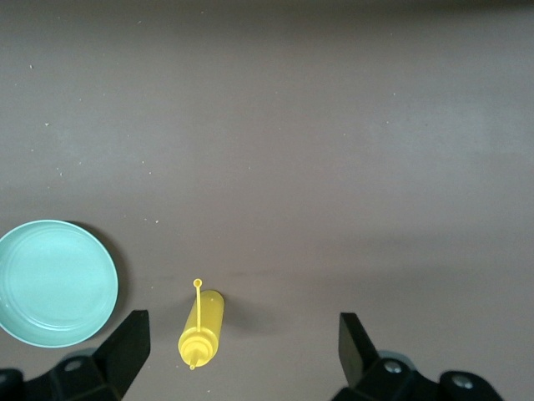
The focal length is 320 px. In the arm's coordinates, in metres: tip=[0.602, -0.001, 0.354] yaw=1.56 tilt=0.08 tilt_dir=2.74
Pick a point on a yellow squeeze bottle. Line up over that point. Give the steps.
Yellow squeeze bottle: at (198, 338)
Going straight down, the gripper lands at: (253, 231)
Gap right in the picture ≈ -0.064 m
Gap up in the picture ≈ -0.108 m
Picture right, in the arm's axes = (cos(yaw), sin(yaw)) = (cos(1.56), sin(1.56)) = (0.011, 1.000)
Picture up, in the arm's axes = (-sin(yaw), cos(yaw)) = (-1.000, 0.011)
Move = gap right * picture right + gap up * picture up = -0.064 * (0.011, 1.000) + (-0.108) * (-1.000, 0.011) = (0.107, -0.065) m
New position = tip + move = (0.602, -0.001) + (0.107, -0.065) = (0.709, -0.066) m
Distance to move = sqrt(0.107^2 + (-0.065)^2) = 0.125 m
Already lined up (within 0.02 m)? 0.125 >= 0.02, so no
